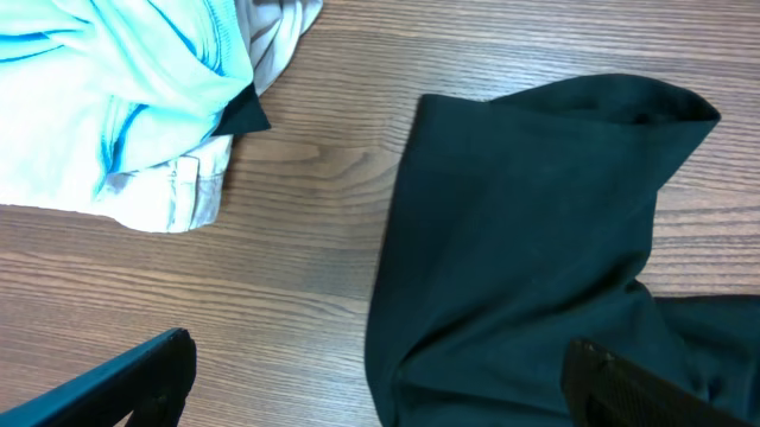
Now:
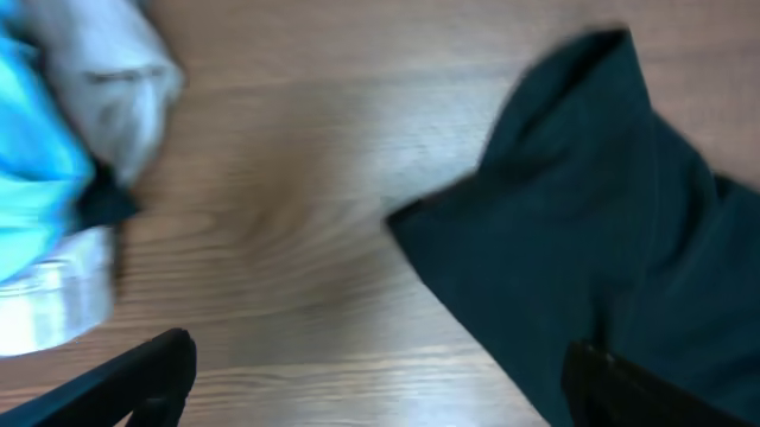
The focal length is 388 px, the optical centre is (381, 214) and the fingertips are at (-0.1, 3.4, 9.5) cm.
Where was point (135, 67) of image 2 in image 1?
out of view
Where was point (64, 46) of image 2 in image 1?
out of view
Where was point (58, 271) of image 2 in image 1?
[195, 166]
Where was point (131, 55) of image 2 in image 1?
out of view
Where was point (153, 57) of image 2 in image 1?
out of view
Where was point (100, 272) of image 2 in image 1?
[221, 177]
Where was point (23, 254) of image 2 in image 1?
[183, 143]
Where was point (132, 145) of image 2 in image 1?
[269, 67]
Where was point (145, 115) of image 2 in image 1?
[288, 42]
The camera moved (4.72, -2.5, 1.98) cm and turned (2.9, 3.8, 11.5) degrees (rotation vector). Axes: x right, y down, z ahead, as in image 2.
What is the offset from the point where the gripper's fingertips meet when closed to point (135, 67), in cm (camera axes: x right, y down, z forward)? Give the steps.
Same point in image 1: out of view, so can't triangulate
Estimated depth ≈ 22.8 cm
Right of the camera ≈ -14.7 cm
Down from the camera ≈ -8.8 cm
Offset = (right, down, depth) - fingertips = (-14.7, -8.8, 22.8) - (-0.1, 3.4, 9.5) = (-14.6, -12.2, 13.3) cm
Would the fingertips close on that exact spot? no
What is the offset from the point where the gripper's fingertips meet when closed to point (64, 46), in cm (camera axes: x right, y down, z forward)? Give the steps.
Same point in image 1: out of view, so can't triangulate
Estimated depth ≈ 20.8 cm
Right of the camera ≈ -17.3 cm
Down from the camera ≈ -9.1 cm
Offset = (right, down, depth) - fingertips = (-17.3, -9.1, 20.8) - (-0.1, 3.4, 9.5) = (-17.2, -12.5, 11.3) cm
Would the fingertips close on that exact spot? no
